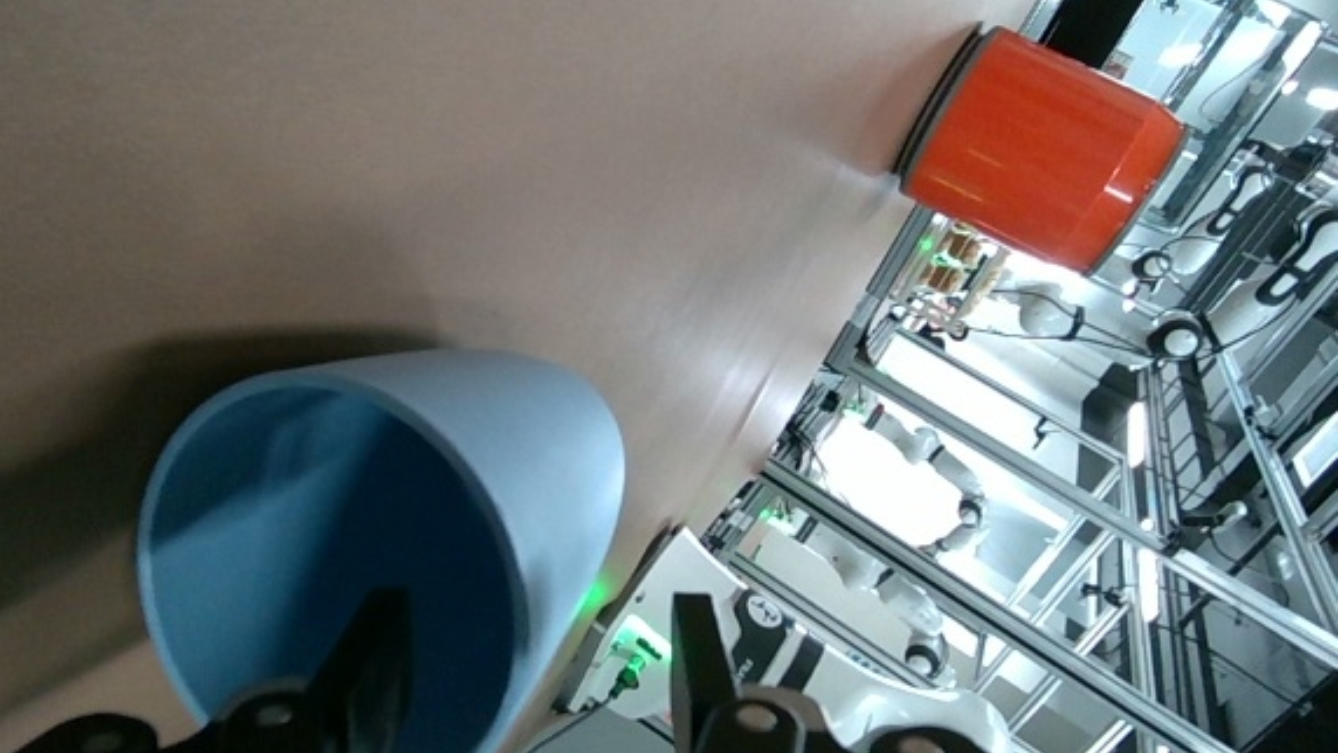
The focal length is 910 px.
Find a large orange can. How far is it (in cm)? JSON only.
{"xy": [1039, 150], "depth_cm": 80.3}
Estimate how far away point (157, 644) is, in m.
0.161
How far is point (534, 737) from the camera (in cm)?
88.9
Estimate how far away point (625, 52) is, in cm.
23.9
